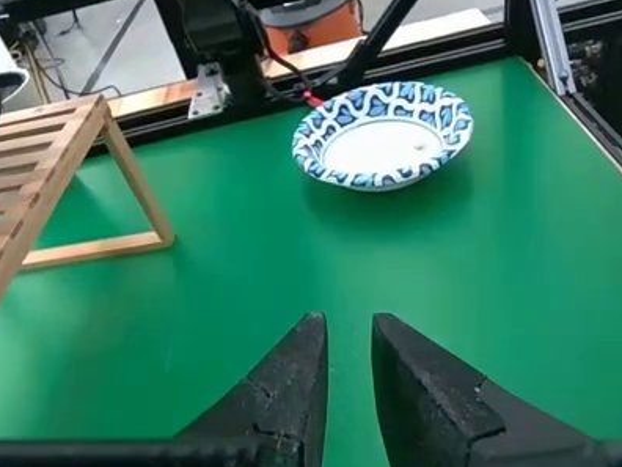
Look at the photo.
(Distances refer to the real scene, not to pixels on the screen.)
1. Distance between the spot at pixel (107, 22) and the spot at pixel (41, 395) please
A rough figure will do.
408 centimeters
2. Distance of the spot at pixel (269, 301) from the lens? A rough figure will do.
44 centimeters
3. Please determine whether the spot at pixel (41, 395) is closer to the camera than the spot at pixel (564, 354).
No
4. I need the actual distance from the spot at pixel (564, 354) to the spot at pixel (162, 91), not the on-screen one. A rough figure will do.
71 centimeters
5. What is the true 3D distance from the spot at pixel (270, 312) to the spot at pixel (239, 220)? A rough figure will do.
13 centimeters
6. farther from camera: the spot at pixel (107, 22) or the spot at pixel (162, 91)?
The spot at pixel (107, 22)
